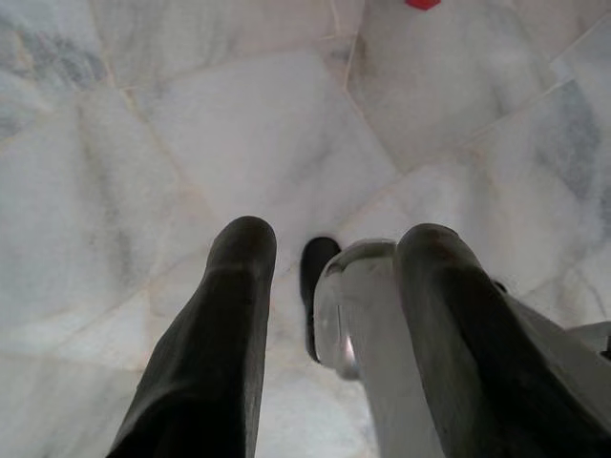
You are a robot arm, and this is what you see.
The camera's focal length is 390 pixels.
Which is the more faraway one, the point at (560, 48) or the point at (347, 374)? point at (560, 48)
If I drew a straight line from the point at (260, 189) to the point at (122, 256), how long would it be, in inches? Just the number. 9.4
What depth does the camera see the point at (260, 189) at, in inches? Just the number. 24.3
